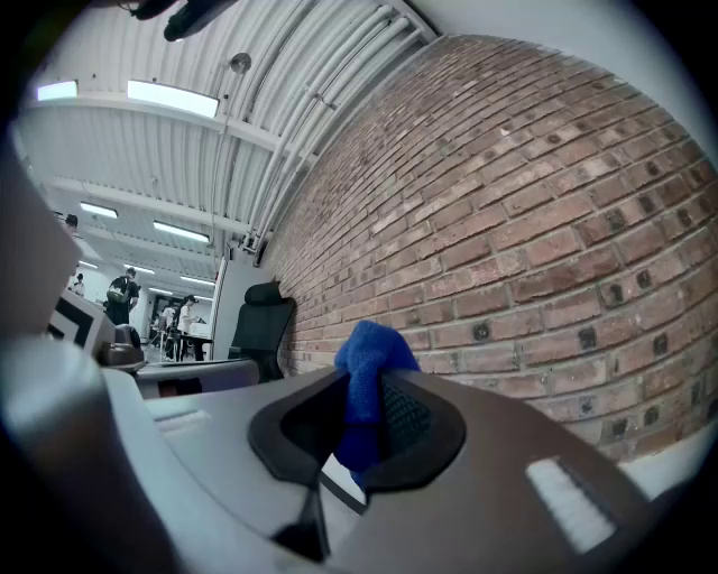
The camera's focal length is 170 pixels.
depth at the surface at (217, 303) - 1.3 meters
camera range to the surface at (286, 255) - 1.6 meters
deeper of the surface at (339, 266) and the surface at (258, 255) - the surface at (258, 255)
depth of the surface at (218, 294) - 1.3 meters
